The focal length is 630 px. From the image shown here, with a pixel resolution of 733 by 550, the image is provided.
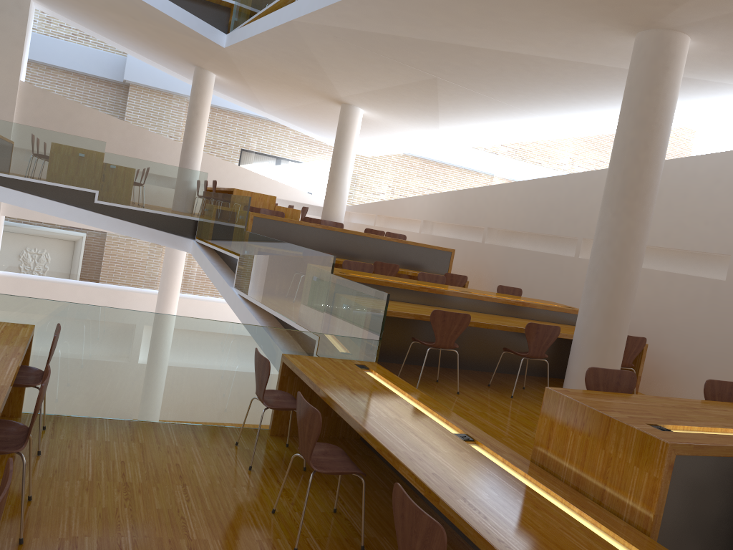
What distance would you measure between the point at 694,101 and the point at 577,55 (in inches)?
61.1

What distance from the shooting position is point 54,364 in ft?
13.8

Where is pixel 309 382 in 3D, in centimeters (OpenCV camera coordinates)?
(-36, 68, 403)

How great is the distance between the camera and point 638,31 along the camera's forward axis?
532 centimetres

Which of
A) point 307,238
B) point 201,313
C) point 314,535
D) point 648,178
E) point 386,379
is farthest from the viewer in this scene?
point 201,313

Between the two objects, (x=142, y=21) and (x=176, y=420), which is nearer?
(x=176, y=420)

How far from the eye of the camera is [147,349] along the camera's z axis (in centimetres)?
439

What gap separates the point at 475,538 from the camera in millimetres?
2270

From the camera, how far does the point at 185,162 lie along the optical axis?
42.3ft

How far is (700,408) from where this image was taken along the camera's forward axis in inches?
133

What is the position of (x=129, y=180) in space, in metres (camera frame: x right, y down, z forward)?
(-3.76, -1.50, 10.09)

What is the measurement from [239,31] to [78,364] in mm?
6936

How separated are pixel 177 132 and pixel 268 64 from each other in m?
5.01

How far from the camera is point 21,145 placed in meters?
9.44

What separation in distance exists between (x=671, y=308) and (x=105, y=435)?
18.9ft

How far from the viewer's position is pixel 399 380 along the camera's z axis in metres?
4.44

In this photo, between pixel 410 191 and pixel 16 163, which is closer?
pixel 16 163

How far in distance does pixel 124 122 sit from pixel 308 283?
973cm

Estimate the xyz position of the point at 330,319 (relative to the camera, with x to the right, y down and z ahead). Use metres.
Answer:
(-0.33, 0.41, 5.75)

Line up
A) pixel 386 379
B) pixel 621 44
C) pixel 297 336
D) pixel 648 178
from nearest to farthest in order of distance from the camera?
1. pixel 386 379
2. pixel 297 336
3. pixel 648 178
4. pixel 621 44

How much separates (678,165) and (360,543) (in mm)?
5779

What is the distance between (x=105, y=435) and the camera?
408 cm

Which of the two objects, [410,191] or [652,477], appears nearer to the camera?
[652,477]
